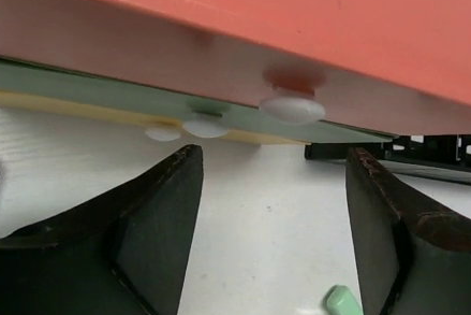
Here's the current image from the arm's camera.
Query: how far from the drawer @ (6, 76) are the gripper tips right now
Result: 95 mm
